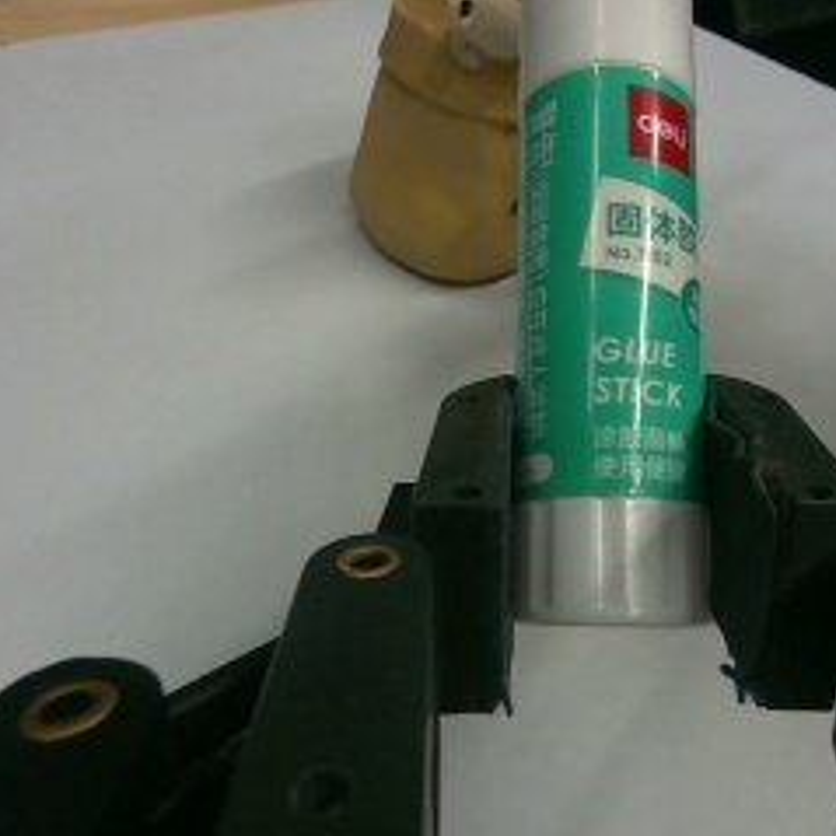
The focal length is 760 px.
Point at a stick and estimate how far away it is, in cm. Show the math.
Location: (610, 313)
Edges: (519, 311), (697, 311)
Size in the image = 697 - 519 = 178 px
True size: about 2.0 cm
Distance from the camera = focal length * true size / size in the image = 760 * 2.0 / 178 = 8.5 cm
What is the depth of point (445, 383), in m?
0.230
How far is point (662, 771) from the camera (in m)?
0.161
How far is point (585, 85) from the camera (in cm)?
8.9
